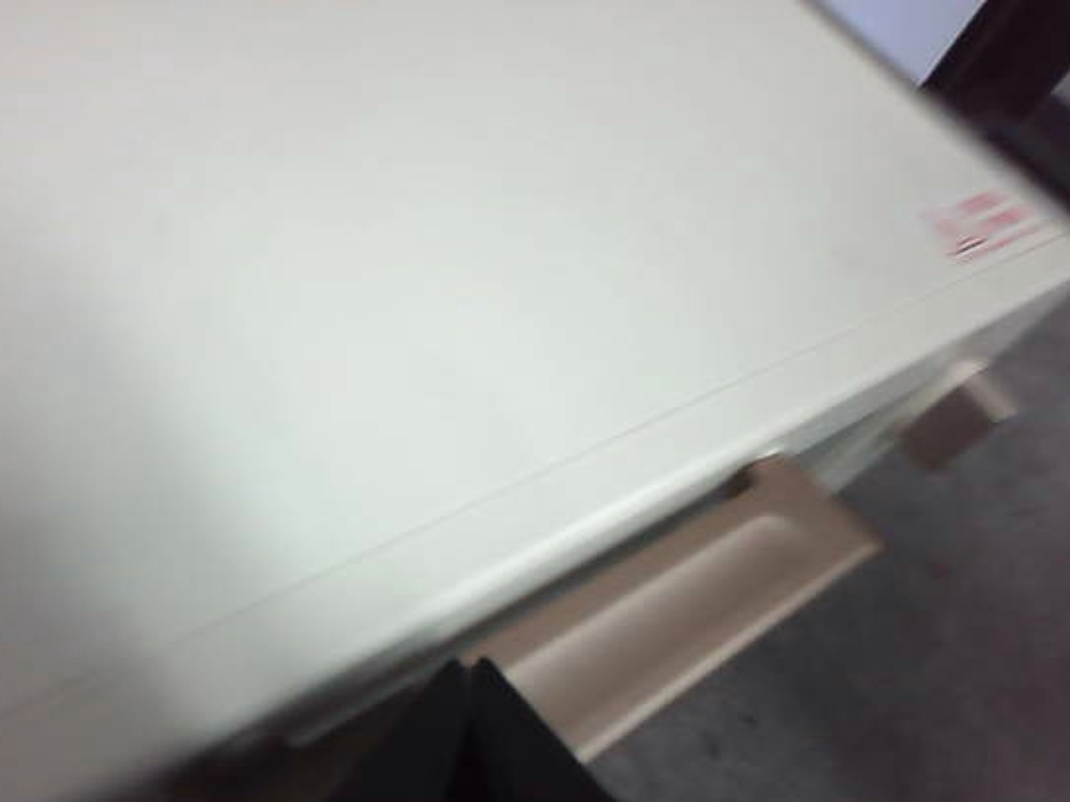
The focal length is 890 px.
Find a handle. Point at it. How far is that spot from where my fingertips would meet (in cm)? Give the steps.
Where the fingertips would meet: at (477, 683), depth ≈ 12.3 cm
Handle: at (623, 640), depth ≈ 14.6 cm
Forward = object depth - fingertip depth = 14.6 - 12.3 = 2.3 cm
Right of the fingertips ≈ 2.4 cm
Down from the fingertips ≈ -0.2 cm
Total distance = sqrt(forward^2 + right^2 + down^2) = sqrt(2.3^2 + 2.4^2 + (-0.2)^2) = 3.3 cm
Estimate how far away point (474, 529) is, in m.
0.135
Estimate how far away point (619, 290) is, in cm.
17.8
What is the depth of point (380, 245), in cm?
16.4
